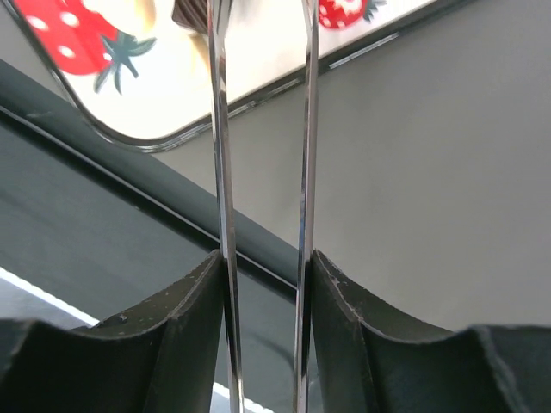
Left or right of the claw is the white strawberry-print tray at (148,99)?

left

What's the lateral misalignment of the chocolate relative to the jaws? No need to be exact.

4 centimeters to the left

how far ahead along the gripper direction is the chocolate
No need to be exact.

11 centimeters

